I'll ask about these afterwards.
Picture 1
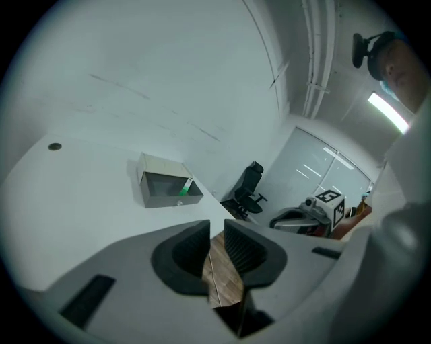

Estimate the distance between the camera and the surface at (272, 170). 1.99 m
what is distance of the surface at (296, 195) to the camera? 1.67 m
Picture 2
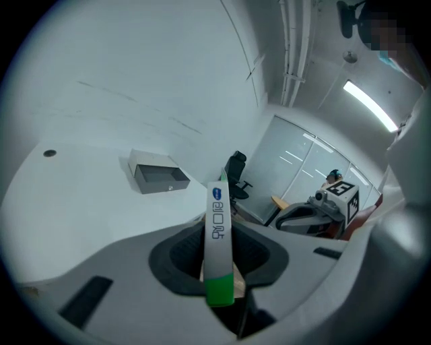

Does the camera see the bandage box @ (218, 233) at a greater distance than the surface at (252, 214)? no
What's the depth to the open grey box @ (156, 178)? 0.42 m
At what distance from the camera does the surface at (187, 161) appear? 1.00 m
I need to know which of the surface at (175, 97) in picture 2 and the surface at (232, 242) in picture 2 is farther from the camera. the surface at (175, 97) in picture 2
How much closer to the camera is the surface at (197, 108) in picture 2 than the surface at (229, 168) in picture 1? 0.57 m
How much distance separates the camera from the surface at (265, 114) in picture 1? 1.15 m
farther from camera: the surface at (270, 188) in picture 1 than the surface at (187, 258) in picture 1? yes
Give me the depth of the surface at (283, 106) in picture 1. 1.38 m
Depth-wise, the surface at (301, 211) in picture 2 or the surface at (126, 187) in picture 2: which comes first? the surface at (301, 211) in picture 2
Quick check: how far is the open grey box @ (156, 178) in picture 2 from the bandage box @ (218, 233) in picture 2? 0.44 m
